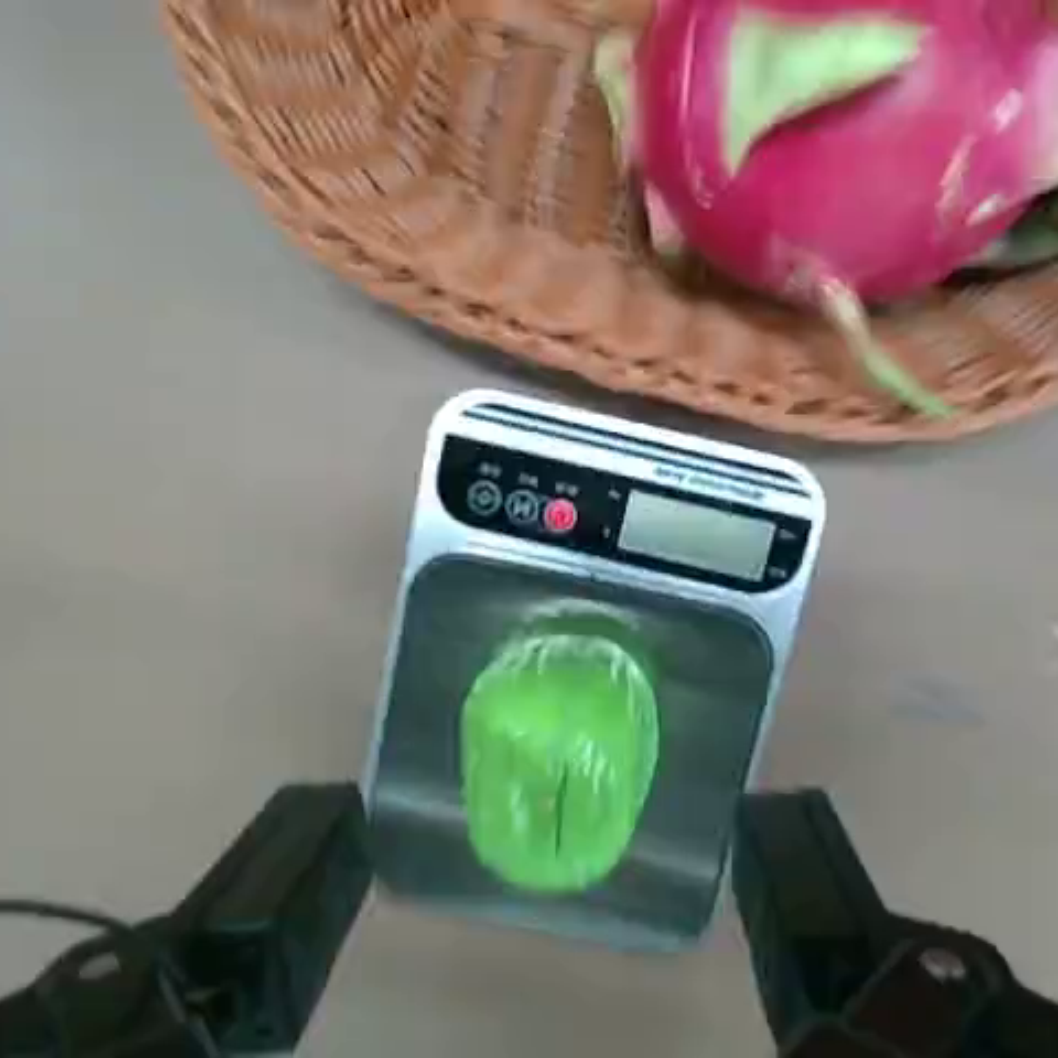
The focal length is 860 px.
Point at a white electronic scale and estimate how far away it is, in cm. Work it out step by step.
Position in the image: (415, 761)
Edge pixels: (523, 924), (639, 424)
Size in the image = sqrt((639 - 523)^2 + (924 - 424)^2) = 513 px
Physical size: about 20.0 cm
Depth = focal length * physical size / size in the image = 860 * 20.0 / 513 = 33.5 cm
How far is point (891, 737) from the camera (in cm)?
34.4
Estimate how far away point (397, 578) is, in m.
0.339
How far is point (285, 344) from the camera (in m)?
0.327
